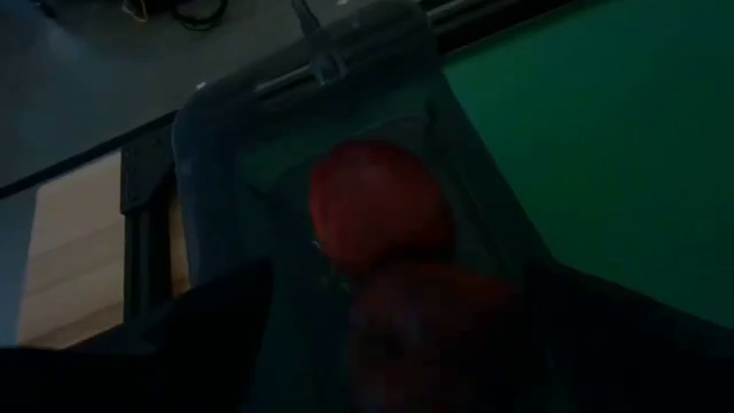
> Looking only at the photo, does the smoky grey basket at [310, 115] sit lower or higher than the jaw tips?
higher
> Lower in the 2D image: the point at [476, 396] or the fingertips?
the point at [476, 396]
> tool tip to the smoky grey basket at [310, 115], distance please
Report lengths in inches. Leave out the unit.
6.4
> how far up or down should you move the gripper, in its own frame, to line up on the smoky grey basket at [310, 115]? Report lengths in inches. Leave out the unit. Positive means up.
1.2
